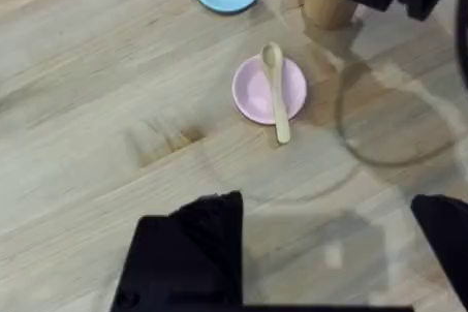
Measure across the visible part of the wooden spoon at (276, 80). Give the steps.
Physical size ≈ 11.1 cm
Endpoints: (269, 41), (289, 141)
Size in pixels = √((289 - 269)² + (141 - 41)²) = 102 px
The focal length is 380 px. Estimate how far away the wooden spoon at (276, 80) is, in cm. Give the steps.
Distance from the camera = focal length × physical size / size in pixels = 380 × 11.1 / 102 = 41.4 cm
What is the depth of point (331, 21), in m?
0.411
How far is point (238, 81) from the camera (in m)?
0.405
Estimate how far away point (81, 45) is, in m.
0.416
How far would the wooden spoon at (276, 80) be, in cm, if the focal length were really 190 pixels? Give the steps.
Distance from the camera = focal length × physical size / size in pixels = 190 × 11.1 / 102 = 20.7 cm
